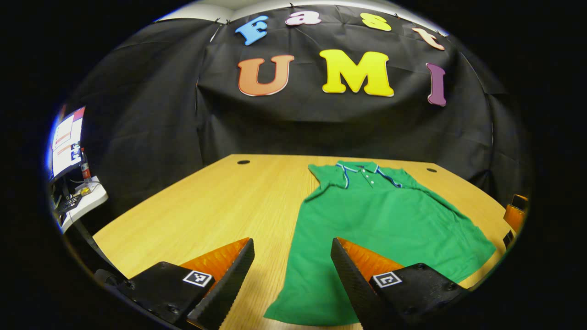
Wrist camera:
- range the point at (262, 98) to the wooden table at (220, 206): 58.4 centimetres
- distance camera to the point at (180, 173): 61.4 centimetres
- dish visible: no
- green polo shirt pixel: (380, 224)
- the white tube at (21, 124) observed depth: white tube not found
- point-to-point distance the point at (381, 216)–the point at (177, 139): 88.9 centimetres
